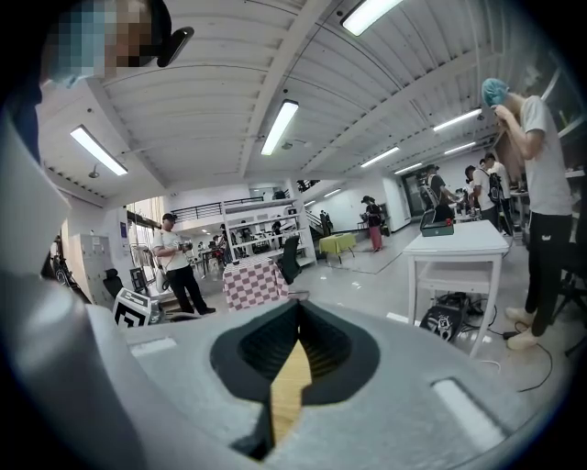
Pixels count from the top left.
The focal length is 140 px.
**Question:** does the point at x=361, y=141 exceed 7.2 meters in distance from the camera
Write 1 for yes and 0 for no.
**Answer:** 0

**Question:** Report the depth value at the point at x=382, y=297. A rough figure will do.
**Answer:** approx. 1.6 meters

**Question:** Tell me how far it is between the point at x=270, y=190 and the point at x=389, y=211. A rough figure will do.
**Answer:** approx. 4.6 meters

**Question:** How do the point at x=242, y=155 and the point at x=402, y=162 compare, which is closer to the camera?
**Answer:** the point at x=242, y=155

**Question:** Estimate how far from the lens the point at x=389, y=211 is. A rough figure will do.
**Answer:** approx. 4.6 meters

**Question:** What's the difference between how far the point at x=270, y=190 is and how far the point at x=201, y=183 is from the camera? A rough figure will do.
**Answer:** approx. 2.1 meters

